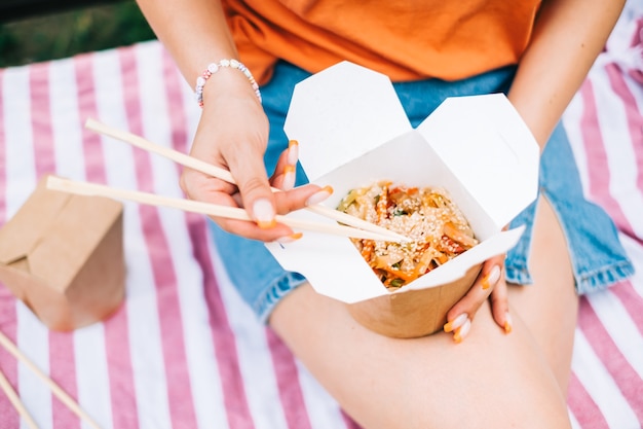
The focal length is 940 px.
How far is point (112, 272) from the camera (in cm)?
83.8
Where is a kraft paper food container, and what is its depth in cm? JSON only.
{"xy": [406, 154], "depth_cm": 67.3}
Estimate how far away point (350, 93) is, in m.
0.65
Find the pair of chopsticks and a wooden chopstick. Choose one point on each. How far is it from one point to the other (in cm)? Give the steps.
Pair of chopsticks: at (217, 209), depth ≈ 56.6 cm
Wooden chopstick: at (201, 207), depth ≈ 55.3 cm
Offset across the image ≈ 0.8 cm
Depth offset = 56.6 - 55.3 = 1.3 cm
Straight-line distance = sqrt(offset across the image^2 + depth offset^2) = sqrt(0.8^2 + 1.3^2) = 1.5 cm
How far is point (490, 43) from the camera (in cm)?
75.1
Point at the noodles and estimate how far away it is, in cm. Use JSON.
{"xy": [412, 223], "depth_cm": 64.3}
